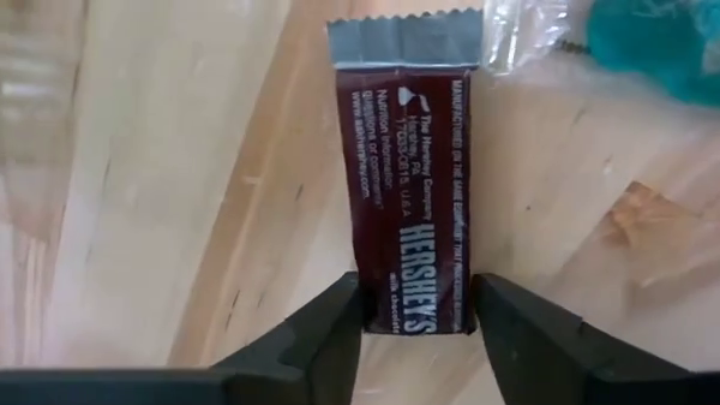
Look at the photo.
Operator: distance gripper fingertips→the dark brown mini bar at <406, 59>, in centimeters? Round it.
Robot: Around 6 centimeters.
